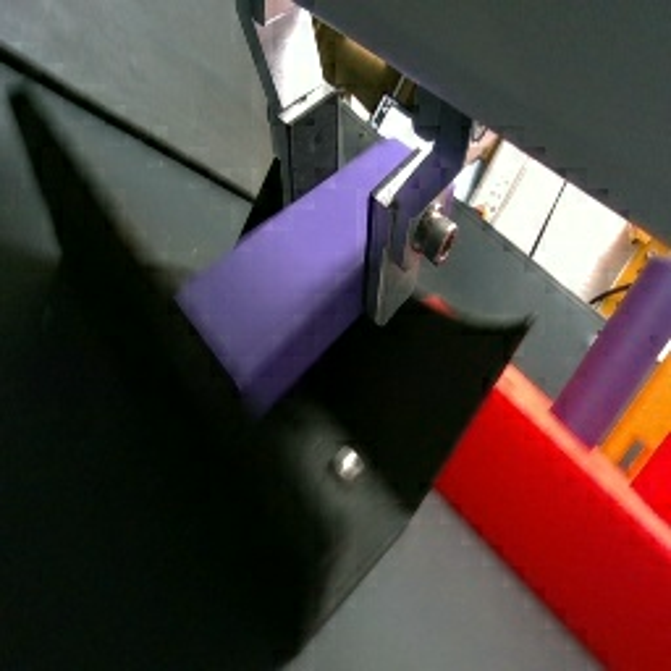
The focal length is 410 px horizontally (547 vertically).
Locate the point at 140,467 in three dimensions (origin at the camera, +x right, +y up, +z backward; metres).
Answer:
(-0.044, -0.023, -0.096)

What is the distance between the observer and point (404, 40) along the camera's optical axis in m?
0.07

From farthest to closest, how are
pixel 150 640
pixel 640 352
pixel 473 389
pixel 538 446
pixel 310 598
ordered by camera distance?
pixel 640 352 → pixel 538 446 → pixel 473 389 → pixel 310 598 → pixel 150 640

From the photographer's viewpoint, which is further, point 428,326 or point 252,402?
point 428,326

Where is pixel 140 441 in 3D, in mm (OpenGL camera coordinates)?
(-47, -20, -101)

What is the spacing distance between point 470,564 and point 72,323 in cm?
16.3

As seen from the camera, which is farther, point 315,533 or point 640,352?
point 640,352

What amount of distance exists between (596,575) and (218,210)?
29.2cm

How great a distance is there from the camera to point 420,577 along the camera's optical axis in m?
0.14

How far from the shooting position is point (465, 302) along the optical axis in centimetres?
56.3

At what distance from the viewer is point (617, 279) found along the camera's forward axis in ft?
1.82

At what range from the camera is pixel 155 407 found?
11.3cm

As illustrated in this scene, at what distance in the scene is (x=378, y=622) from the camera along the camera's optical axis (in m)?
0.11

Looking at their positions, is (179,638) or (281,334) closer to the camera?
(179,638)

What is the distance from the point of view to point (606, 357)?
0.862ft

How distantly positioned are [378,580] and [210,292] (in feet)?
0.27

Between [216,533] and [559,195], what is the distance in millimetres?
651

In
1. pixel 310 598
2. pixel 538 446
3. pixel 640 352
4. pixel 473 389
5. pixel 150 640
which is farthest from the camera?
pixel 640 352

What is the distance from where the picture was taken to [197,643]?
0.08 m

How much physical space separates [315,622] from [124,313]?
0.314 feet

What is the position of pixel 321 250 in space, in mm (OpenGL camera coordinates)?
(-2, 19, -123)

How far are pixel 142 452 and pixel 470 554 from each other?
14.2 centimetres

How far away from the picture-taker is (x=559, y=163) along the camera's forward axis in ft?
0.20
